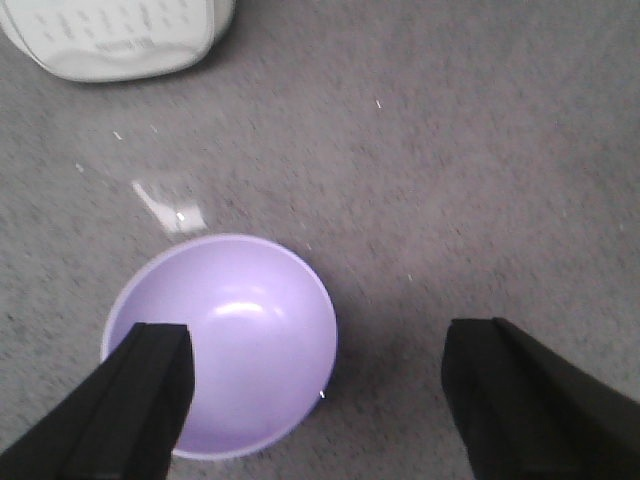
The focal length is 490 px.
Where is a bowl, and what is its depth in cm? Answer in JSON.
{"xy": [254, 307], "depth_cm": 34.4}
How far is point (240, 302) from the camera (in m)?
0.344
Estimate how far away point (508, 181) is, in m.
0.433
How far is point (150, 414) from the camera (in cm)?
8.5
